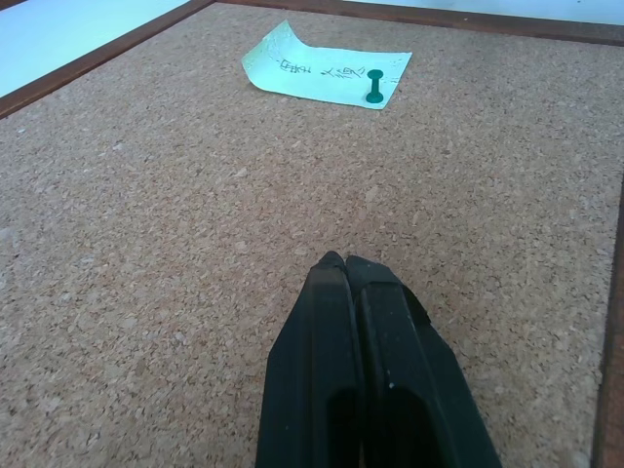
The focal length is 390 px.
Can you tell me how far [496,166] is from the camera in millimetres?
133

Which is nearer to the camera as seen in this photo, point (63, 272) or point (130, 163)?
point (63, 272)

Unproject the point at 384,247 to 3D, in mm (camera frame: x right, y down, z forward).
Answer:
(21, 3, 114)

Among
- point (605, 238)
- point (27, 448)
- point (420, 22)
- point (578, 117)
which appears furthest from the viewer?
point (420, 22)

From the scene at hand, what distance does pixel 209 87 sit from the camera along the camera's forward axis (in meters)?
0.190

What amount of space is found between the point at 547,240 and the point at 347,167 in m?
0.068

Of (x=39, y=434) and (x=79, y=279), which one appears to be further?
(x=79, y=279)

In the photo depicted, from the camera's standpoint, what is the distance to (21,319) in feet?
0.353

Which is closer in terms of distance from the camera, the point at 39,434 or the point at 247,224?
the point at 39,434

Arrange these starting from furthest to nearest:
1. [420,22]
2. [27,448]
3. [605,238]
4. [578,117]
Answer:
[420,22] > [578,117] > [605,238] > [27,448]

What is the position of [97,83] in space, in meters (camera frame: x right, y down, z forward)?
(-0.117, -0.085, 0.205)

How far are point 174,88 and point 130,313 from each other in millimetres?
132

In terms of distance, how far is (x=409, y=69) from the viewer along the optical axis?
18.4cm

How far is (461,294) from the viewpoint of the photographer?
101 millimetres

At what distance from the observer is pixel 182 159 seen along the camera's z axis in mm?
151

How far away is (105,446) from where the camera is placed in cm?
8.4

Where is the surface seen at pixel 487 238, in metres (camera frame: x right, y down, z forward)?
(0.051, 0.000, 0.113)

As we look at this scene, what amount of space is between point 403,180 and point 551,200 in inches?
1.85

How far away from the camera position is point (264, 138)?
156mm

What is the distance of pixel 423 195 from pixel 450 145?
3.0 cm

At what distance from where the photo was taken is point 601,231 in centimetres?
11.1

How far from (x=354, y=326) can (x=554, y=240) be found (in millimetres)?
76

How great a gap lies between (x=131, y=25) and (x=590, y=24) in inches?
11.27
